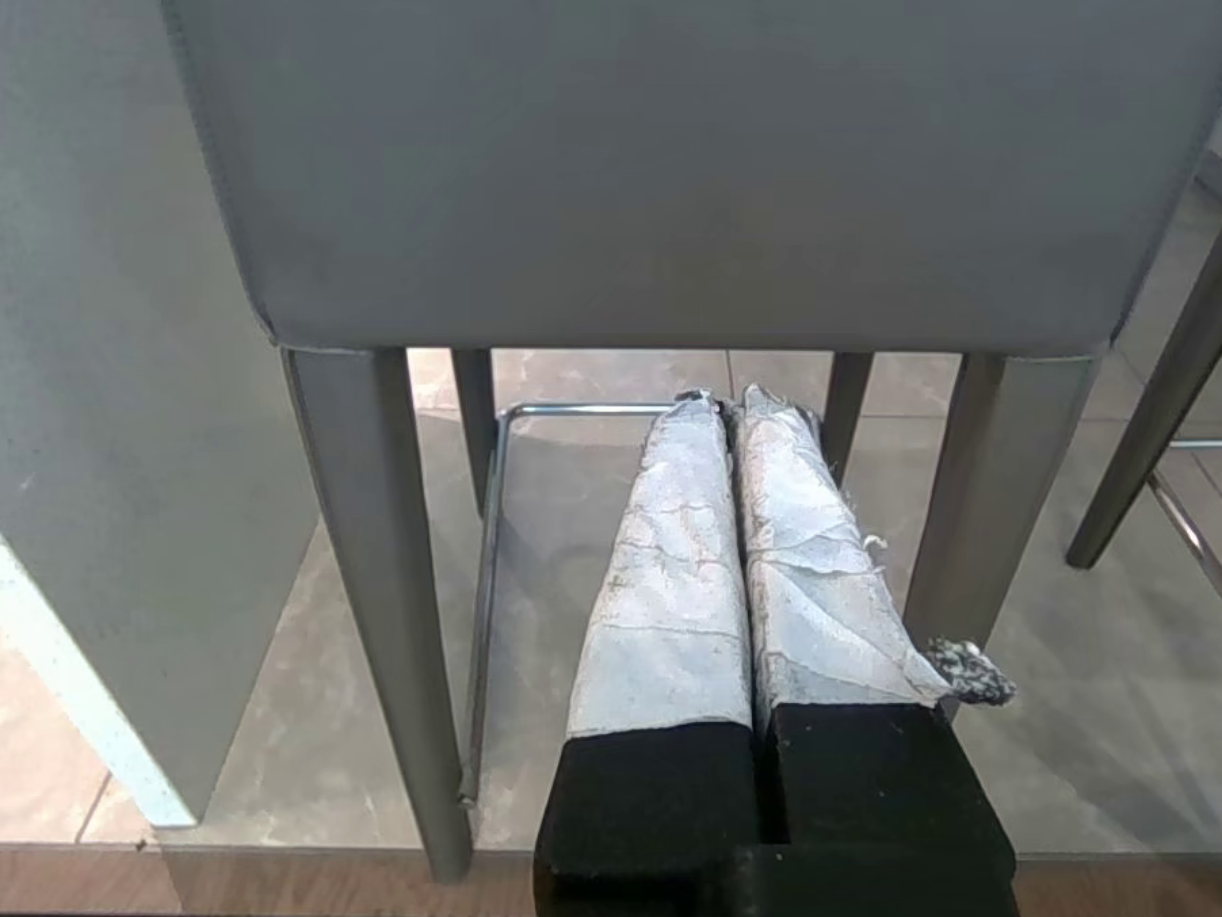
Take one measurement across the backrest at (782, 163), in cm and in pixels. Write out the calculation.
Real size ~ 35.8 cm
Endpoints: (210, 163), (1194, 163)
Size in pixels = 1194 - 210 = 984 px
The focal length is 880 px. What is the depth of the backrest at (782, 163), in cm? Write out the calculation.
Depth = focal length * real size / size in pixels = 880 * 35.8 / 984 = 32.0 cm
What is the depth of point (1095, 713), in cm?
84.6
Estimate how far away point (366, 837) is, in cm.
74.2
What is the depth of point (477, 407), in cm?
89.5
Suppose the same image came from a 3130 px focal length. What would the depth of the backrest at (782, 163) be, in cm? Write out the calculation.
Depth = focal length * real size / size in pixels = 3130 * 35.8 / 984 = 113.9 cm
